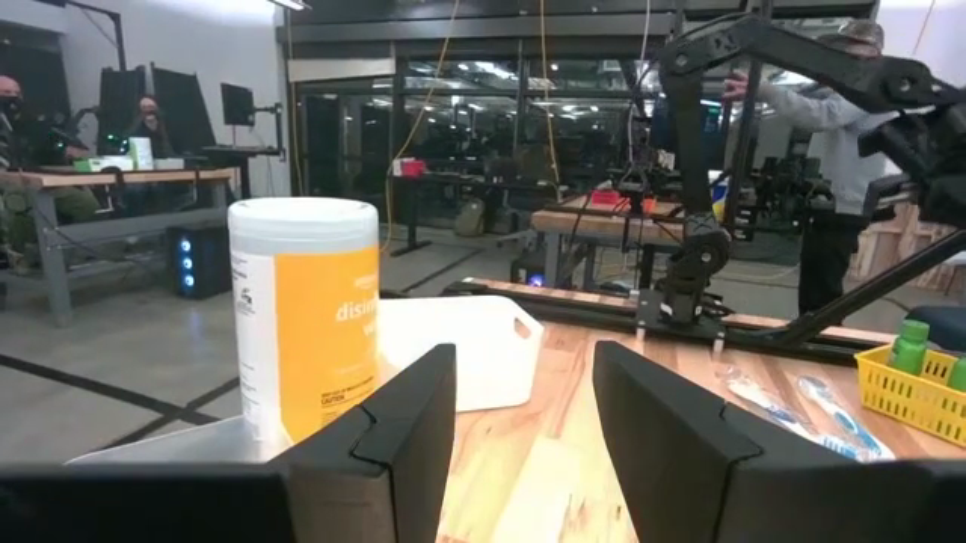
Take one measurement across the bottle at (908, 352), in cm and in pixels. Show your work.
Actual size ~ 5.6 cm
Endpoints: (904, 372), (916, 322)
Apparent size = sqrt((916 - 904)**2 + (372 - 322)**2) = 51 px
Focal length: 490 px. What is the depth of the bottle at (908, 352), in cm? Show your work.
Depth = focal length * actual size / apparent size = 490 * 5.6 / 51 = 53.8 cm
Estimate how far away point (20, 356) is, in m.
2.48
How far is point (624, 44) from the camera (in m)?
4.33
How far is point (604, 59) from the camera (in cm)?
439.6
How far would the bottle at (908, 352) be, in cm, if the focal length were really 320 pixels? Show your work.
Depth = focal length * actual size / apparent size = 320 * 5.6 / 51 = 35.1 cm
